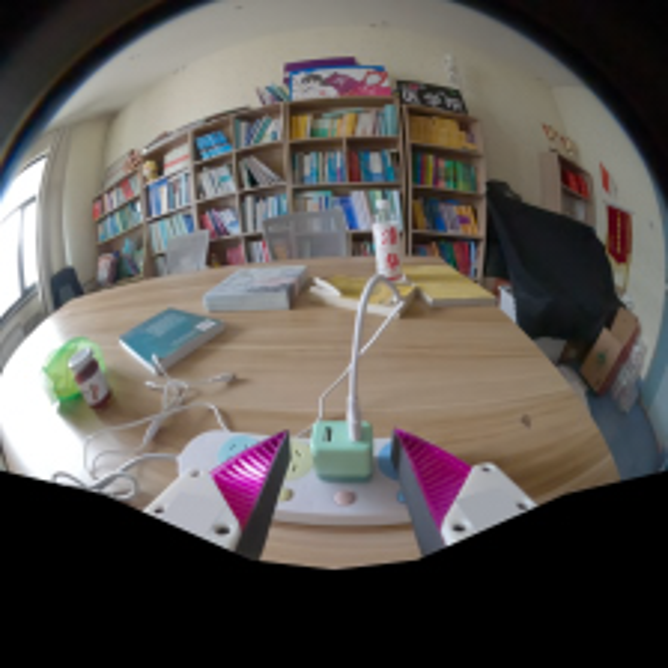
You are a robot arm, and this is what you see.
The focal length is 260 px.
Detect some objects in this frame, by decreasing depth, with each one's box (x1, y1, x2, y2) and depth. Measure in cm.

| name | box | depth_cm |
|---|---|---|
| gray chair | [167, 230, 209, 274] | 172.3 |
| wooden bookshelf | [131, 95, 409, 280] | 156.0 |
| yellow book | [343, 113, 358, 137] | 138.0 |
| wooden bookshelf | [403, 104, 486, 283] | 136.9 |
| gray chair | [262, 209, 352, 259] | 134.6 |
| yellow book | [403, 265, 495, 307] | 57.4 |
| yellow book | [307, 274, 418, 316] | 54.4 |
| gray thick book | [203, 265, 307, 310] | 53.5 |
| teal book | [119, 307, 224, 373] | 42.3 |
| white charging cable | [51, 358, 236, 501] | 30.4 |
| white power strip | [179, 429, 412, 525] | 16.0 |
| green usb charger | [310, 420, 373, 483] | 15.6 |
| white power strip | [143, 468, 242, 552] | 7.0 |
| white power strip | [441, 462, 537, 546] | 7.0 |

